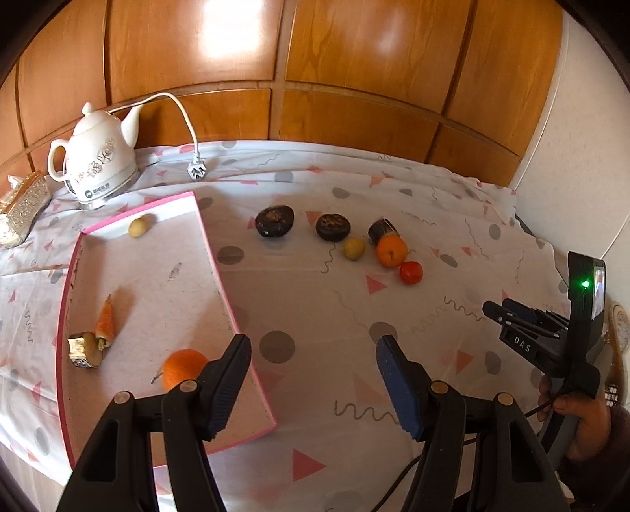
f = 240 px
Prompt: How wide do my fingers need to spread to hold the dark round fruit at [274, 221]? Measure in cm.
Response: 5 cm

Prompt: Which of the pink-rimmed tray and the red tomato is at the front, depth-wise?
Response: the pink-rimmed tray

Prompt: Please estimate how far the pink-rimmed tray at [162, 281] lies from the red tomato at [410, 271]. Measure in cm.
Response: 28 cm

